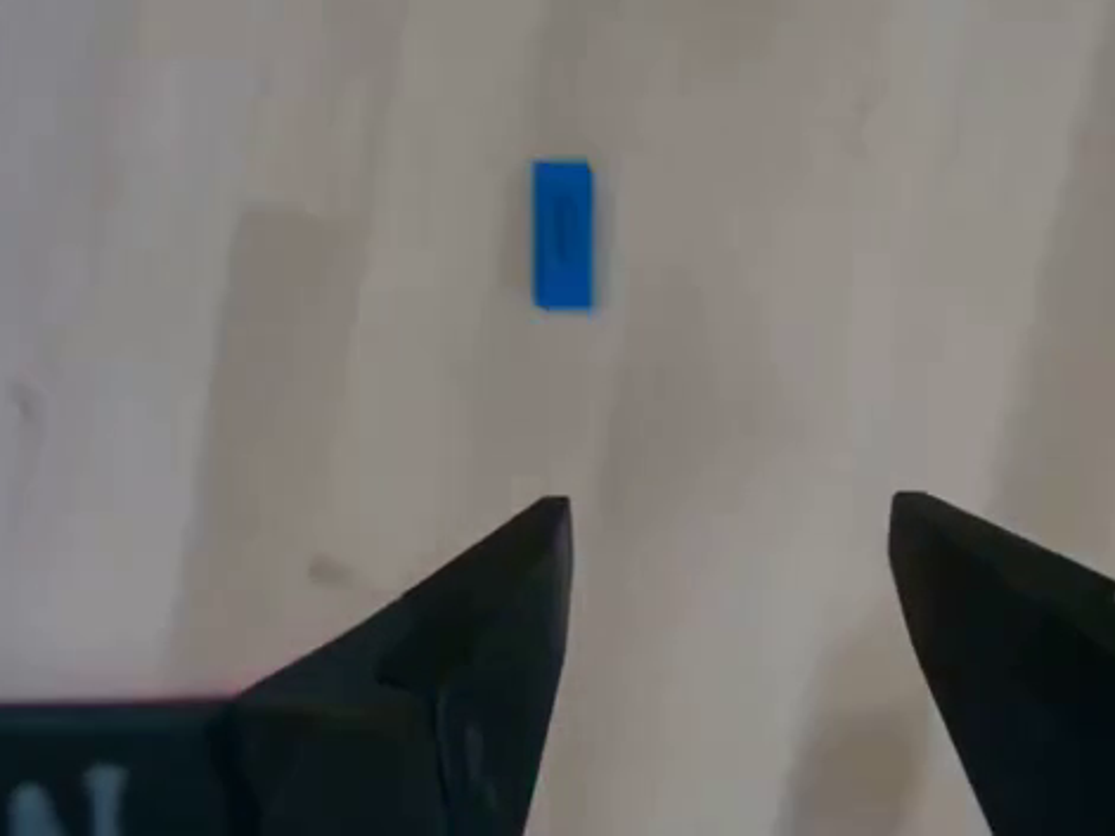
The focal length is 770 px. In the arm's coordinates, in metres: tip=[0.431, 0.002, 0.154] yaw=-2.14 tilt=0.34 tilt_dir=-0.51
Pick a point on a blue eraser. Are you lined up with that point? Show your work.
Blue eraser: at (564, 233)
Where the gripper would land: (698, 452)
Error right in the image ≈ -0.046 m
Error up in the image ≈ 0.075 m
Image right, in the arm's axes = (cos(yaw), sin(yaw)) = (cos(-2.14), sin(-2.14)) = (-0.539, -0.842)
Image up, in the arm's axes = (-sin(yaw), cos(yaw)) = (0.842, -0.539)
Move = error right × image right + error up × image up = -0.046 × (-0.539, -0.842) + 0.075 × (0.842, -0.539) = (0.088, -0.002) m
Goal = tip + move = (0.431, 0.002) + (0.088, -0.002) = (0.519, 0.000) m
Length of the move = √(0.088² + (-0.002)²) = 0.088 m
Lined up (within 0.02 m)? 0.088 ≥ 0.02, so no
